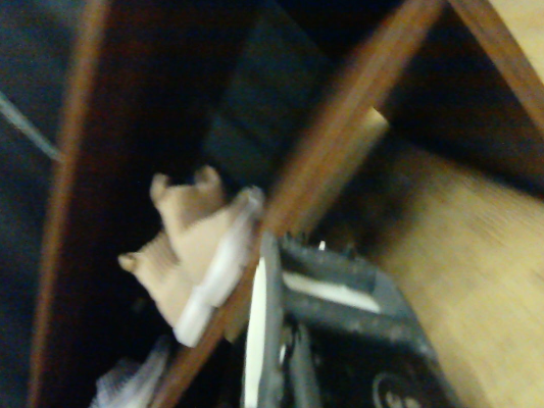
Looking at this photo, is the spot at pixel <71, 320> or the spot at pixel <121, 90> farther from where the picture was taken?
The spot at pixel <71, 320>.
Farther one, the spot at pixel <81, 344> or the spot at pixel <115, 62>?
The spot at pixel <81, 344>.
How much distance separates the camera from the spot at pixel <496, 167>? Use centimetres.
Approximately 18.5 cm.
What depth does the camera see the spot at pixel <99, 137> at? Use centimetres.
Approximately 17.8 cm.
